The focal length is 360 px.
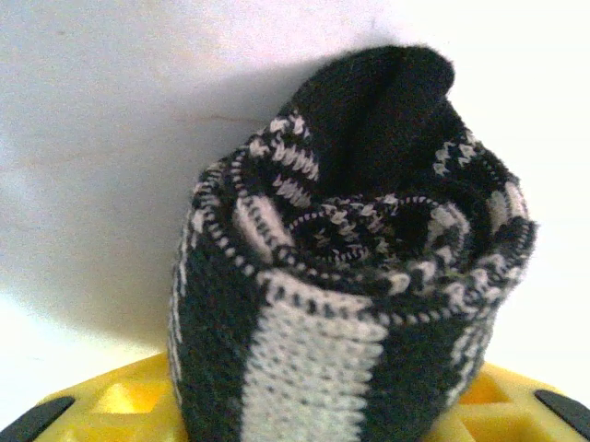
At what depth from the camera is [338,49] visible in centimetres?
5.2

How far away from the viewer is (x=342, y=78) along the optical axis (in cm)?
5.4

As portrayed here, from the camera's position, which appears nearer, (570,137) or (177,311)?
(177,311)

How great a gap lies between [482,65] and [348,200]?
0.036 metres

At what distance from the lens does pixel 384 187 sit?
0.205ft

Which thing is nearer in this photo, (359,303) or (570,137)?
(359,303)

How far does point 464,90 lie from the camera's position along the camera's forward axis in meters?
0.067

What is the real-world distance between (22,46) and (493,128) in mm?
81

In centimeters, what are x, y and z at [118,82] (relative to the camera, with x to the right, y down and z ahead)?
(-2.1, -1.6, 4.2)

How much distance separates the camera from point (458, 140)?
0.059 meters

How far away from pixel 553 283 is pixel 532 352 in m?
0.045

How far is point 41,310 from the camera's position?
5.4 cm

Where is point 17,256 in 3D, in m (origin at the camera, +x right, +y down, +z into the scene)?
(-0.037, 0.005, 0.048)

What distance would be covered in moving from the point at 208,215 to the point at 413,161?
3.7cm

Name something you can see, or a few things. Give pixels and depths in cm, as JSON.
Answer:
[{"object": "striped sock", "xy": [349, 276], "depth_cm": 3.9}]

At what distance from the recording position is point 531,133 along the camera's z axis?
0.083m

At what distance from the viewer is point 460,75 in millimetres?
65
